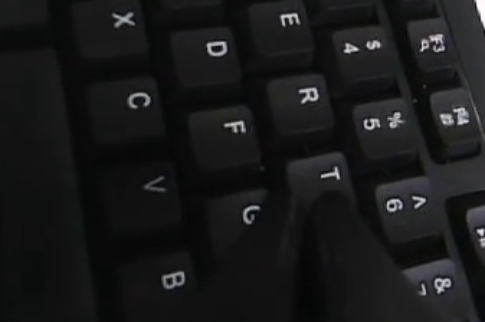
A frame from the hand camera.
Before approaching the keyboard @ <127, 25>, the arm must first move 1.5 inches to the left and 1.2 inches up.
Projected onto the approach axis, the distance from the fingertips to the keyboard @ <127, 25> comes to 2.0 inches.
